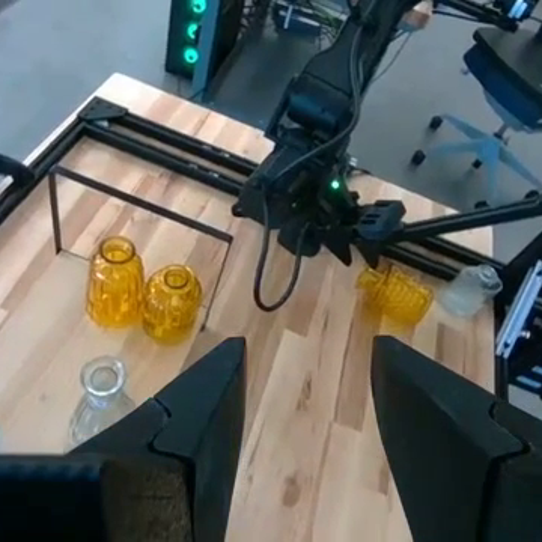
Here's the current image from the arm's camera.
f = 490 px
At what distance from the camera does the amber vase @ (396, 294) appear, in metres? The camera is 0.699 metres from the amber vase @ (396, 294).
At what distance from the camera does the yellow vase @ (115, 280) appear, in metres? The camera is 0.497 metres from the yellow vase @ (115, 280).
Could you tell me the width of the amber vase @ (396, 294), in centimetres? It measures about 6.6 centimetres.
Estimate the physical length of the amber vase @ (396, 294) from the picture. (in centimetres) About 10.7 centimetres, I think.
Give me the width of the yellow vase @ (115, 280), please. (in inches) Around 2.1 inches, I'd say.
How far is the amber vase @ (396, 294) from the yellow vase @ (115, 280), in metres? About 0.395 metres apart.
